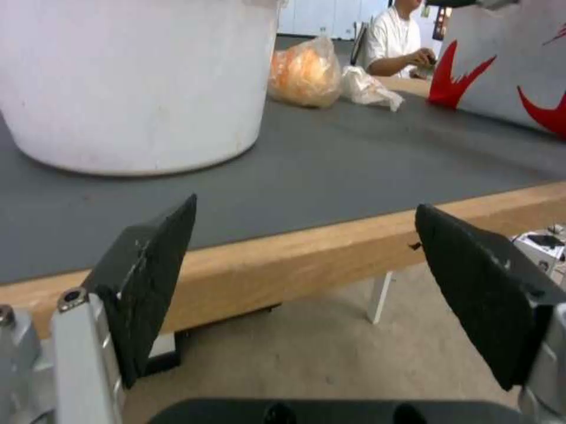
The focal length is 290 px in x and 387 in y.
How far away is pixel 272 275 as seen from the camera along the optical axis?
148mm

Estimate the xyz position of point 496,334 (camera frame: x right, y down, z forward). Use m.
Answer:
(0.065, 0.027, 0.086)

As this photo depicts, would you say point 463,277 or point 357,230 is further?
point 357,230

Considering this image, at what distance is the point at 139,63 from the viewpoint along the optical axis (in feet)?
0.524

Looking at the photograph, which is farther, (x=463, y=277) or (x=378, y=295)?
(x=378, y=295)

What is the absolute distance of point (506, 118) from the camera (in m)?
0.457

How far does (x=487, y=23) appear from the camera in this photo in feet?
1.435

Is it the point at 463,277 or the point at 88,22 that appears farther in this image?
the point at 88,22

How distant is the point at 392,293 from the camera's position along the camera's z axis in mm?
1415

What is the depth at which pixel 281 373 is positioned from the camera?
104.1 centimetres

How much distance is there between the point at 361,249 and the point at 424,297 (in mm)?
1438

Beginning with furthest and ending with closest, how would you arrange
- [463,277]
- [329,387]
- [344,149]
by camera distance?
[329,387] → [344,149] → [463,277]

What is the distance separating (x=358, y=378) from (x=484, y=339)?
1.072 metres

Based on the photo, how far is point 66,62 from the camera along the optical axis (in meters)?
0.152

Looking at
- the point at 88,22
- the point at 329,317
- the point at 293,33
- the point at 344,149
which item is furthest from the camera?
the point at 293,33

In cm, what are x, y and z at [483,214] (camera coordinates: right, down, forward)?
(14.6, 0.1, 20.5)

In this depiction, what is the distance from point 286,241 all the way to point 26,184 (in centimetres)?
16.1

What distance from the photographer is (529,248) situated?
1354 millimetres

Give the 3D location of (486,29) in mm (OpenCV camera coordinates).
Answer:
(318, -216, 441)

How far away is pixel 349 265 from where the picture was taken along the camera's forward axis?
170mm

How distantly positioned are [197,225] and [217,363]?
99.6 cm

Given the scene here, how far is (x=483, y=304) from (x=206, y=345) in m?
1.129

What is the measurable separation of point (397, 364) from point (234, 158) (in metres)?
1.104
